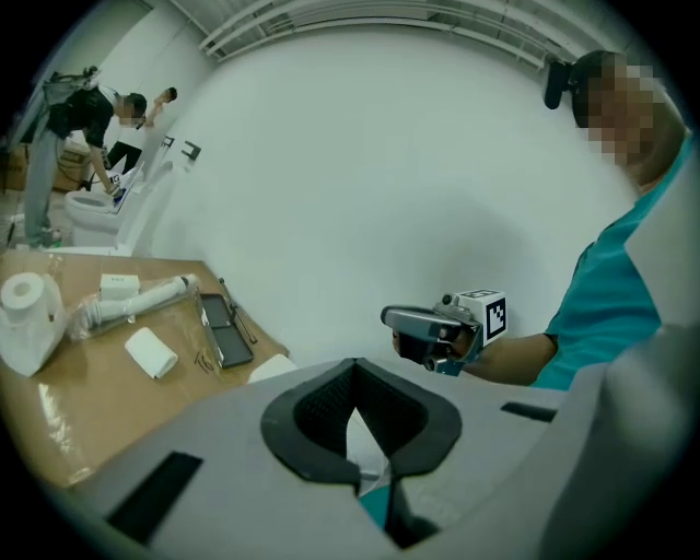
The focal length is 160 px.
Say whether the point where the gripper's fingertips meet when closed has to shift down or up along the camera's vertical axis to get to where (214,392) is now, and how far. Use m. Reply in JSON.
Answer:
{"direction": "down", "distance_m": 0.191}

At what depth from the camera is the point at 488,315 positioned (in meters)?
0.19

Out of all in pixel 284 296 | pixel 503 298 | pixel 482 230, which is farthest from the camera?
pixel 284 296

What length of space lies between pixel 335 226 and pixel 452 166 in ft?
1.32

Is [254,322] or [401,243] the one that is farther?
[254,322]

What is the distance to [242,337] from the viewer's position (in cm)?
42.4

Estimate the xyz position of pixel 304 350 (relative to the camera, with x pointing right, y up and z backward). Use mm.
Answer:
(-147, -228, -496)

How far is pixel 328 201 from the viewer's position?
478 millimetres

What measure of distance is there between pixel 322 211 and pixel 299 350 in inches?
17.64

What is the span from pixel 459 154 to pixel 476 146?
0.271ft

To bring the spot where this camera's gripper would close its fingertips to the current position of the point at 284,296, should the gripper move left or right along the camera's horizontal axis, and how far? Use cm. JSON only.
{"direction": "left", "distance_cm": 22.0}

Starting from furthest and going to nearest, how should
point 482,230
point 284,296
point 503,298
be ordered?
point 284,296 > point 482,230 > point 503,298

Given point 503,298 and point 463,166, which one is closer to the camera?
point 503,298

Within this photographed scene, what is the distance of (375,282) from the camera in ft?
1.46

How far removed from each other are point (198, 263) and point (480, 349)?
0.95 meters

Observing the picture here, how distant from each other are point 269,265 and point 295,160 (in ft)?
1.30

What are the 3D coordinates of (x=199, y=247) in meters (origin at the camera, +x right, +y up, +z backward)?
(-0.737, 0.156, -0.635)

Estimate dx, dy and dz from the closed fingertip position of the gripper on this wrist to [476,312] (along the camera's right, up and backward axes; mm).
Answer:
(168, 7, -87)

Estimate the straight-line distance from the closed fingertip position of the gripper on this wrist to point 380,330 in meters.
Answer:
0.35

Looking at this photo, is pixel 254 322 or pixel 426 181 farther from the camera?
pixel 254 322

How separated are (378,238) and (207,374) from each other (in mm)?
550

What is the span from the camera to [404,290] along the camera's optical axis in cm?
42.8

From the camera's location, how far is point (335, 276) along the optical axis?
473 millimetres

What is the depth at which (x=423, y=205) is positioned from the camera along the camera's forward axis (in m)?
0.41

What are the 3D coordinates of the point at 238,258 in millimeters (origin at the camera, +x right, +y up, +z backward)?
(-431, 81, -566)

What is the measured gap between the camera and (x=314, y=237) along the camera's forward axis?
48.9 centimetres

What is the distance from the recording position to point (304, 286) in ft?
1.63
